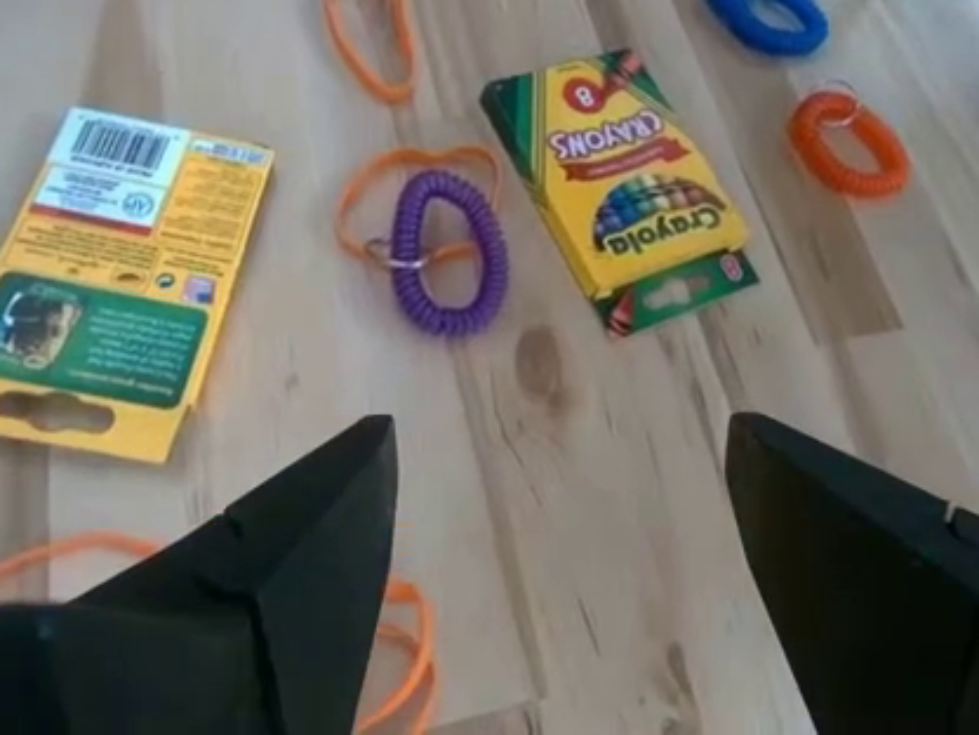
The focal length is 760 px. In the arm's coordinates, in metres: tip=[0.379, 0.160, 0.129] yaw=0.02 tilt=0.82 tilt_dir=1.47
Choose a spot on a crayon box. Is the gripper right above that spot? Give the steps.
Crayon box: pixel (620, 187)
Where the gripper would land: (481, 564)
Gap right in the image ≈ 0.050 m
Gap up in the image ≈ 0.137 m
Image right, in the arm's axes = (cos(yaw), sin(yaw)) = (cos(0.02), sin(0.02)) = (1.000, 0.020)
Image up, in the arm's axes = (-sin(yaw), cos(yaw)) = (-0.020, 1.000)
Move = gap right × image right + gap up × image up = 0.050 × (1.000, 0.020) + 0.137 × (-0.020, 1.000) = (0.047, 0.138) m
New position = tip + move = (0.379, 0.160) + (0.047, 0.138) = (0.426, 0.298) m
Distance to move = √(0.047² + 0.138²) = 0.146 m
Lined up (within 0.02 m)? 0.146 ≥ 0.02, so no
